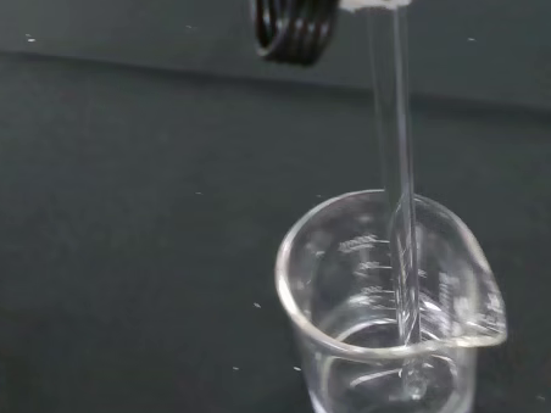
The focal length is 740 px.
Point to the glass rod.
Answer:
[399,210]

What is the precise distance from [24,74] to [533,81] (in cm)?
33.1

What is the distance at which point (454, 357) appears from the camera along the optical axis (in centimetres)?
24.6

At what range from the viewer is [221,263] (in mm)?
382

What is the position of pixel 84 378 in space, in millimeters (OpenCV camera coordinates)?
(-89, 80, 350)

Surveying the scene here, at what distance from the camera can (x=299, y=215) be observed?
396mm

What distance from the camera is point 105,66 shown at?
1.649 feet

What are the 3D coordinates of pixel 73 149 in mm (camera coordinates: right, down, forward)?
(-124, -35, 454)

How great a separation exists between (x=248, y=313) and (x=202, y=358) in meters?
0.03

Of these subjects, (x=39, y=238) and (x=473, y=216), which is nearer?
(x=473, y=216)

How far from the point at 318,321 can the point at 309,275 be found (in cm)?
3.0

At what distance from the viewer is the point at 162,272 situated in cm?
38.4

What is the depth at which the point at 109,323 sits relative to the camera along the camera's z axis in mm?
368

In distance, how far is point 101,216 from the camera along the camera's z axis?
41.4 cm

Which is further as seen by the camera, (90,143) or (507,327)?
(90,143)

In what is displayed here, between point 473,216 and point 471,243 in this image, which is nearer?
point 471,243

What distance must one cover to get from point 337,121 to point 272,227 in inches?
3.34

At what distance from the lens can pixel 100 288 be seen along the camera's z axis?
0.38m
